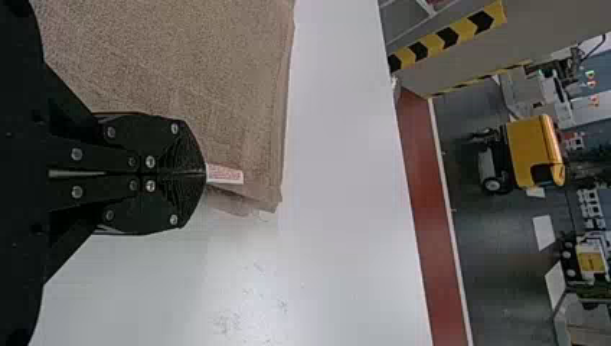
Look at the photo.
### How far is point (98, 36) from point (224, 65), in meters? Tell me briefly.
Straight-line distance, point (98, 36) to point (224, 65): 0.088 m.

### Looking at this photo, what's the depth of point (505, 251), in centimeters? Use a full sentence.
Point (505, 251) sits 384.3 cm from the camera.

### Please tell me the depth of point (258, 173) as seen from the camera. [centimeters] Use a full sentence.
The camera sees point (258, 173) at a depth of 26.3 cm.

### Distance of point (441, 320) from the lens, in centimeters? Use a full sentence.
The estimated depth of point (441, 320) from the camera is 230.6 cm.

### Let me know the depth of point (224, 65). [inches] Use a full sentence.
Point (224, 65) appears at a camera distance of 10.2 in.

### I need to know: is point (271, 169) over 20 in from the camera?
no

